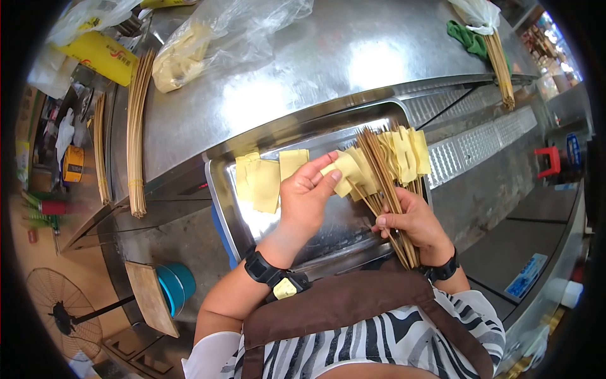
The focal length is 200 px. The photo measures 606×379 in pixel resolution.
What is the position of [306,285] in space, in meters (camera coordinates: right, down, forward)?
(0.002, 0.134, 0.230)

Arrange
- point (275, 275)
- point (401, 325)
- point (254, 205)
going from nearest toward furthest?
point (401, 325), point (275, 275), point (254, 205)

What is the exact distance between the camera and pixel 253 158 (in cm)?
35.4

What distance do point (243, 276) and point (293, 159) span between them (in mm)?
216

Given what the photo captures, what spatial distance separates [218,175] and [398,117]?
1.169ft

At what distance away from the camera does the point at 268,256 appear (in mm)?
243

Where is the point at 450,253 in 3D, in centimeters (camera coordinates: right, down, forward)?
(24.4, 11.8, 24.1)

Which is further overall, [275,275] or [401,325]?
[275,275]

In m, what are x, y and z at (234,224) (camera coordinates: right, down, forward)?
(-0.129, 0.074, 0.332)

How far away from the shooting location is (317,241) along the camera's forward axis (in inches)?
14.40

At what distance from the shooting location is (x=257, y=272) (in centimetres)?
24.0

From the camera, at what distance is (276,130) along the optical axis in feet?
1.178

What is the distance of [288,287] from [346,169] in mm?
178

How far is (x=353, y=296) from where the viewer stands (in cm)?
20.4

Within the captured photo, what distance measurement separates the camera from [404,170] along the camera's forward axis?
298mm

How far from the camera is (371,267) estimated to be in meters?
0.301

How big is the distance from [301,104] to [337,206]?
0.200m

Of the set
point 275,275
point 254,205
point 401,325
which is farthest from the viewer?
point 254,205

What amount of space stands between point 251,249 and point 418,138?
33.3 cm

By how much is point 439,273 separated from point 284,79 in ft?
1.331

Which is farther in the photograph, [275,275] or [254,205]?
[254,205]

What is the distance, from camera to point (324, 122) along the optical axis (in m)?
0.369
